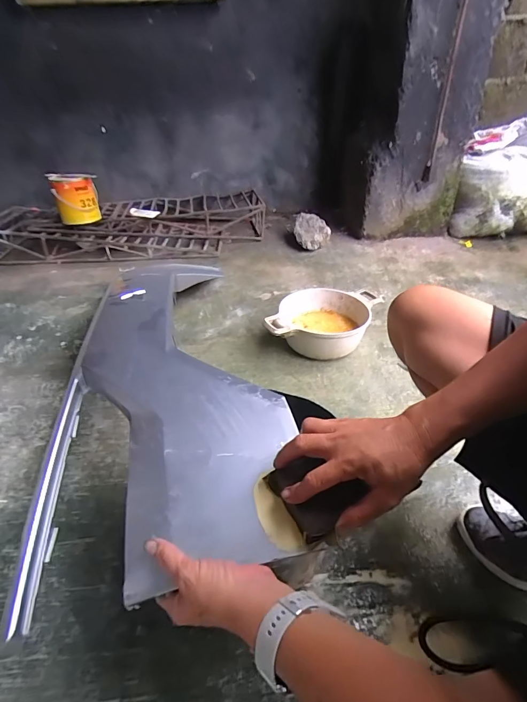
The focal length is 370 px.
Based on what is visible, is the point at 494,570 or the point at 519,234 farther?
the point at 519,234

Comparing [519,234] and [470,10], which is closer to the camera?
[470,10]

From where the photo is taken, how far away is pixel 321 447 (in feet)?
1.255

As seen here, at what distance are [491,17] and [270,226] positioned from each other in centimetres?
111.8

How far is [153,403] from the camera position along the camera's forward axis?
527 millimetres

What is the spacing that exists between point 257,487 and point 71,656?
37.7 centimetres

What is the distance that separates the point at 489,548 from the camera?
0.575 metres

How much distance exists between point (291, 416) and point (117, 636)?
0.398 m

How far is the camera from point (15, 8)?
1315 mm

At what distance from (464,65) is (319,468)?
1678mm

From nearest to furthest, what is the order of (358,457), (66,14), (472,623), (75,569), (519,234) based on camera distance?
(358,457) → (472,623) → (75,569) → (66,14) → (519,234)

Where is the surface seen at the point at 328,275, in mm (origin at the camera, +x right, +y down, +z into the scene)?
(260, -300, 1458)

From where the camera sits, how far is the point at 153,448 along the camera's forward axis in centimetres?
47.5

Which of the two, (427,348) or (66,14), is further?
(66,14)

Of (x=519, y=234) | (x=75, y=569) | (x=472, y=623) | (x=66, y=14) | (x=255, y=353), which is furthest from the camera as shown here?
(x=519, y=234)

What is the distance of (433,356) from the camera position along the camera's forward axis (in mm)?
534

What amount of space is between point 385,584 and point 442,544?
0.124 meters

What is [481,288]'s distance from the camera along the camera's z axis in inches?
53.11

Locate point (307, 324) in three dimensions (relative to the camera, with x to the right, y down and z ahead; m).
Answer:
(0.131, -0.080, 1.092)

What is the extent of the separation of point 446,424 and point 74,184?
1634mm

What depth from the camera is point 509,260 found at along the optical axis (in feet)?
5.027

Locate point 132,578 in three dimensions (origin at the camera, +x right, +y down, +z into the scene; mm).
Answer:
(-134, 234, 377)

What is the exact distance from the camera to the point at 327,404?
2.935 ft
